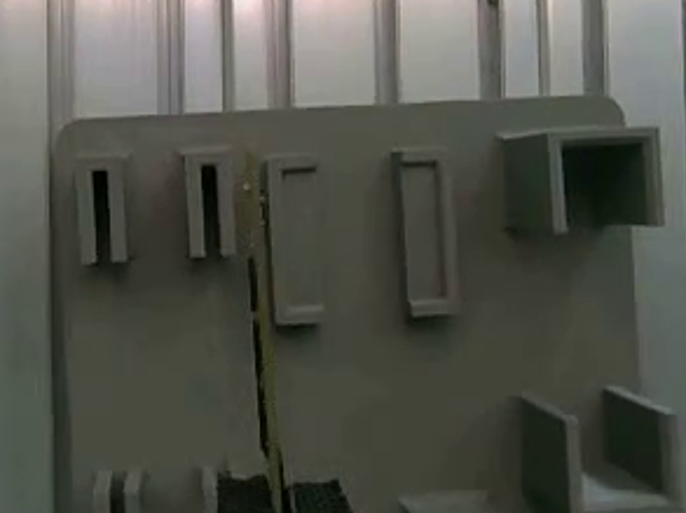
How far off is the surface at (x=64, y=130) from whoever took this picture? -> roughly 31.5 cm
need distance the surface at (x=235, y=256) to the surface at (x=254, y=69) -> roughly 6.9 cm
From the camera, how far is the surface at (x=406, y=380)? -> roughly 34.4 cm
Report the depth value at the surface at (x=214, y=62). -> roughly 33.2 cm
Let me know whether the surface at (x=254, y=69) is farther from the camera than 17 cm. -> yes
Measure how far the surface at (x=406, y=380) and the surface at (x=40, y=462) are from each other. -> roughly 13.4 cm
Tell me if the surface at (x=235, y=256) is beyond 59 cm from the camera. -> no
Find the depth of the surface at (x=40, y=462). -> roughly 32.7 cm
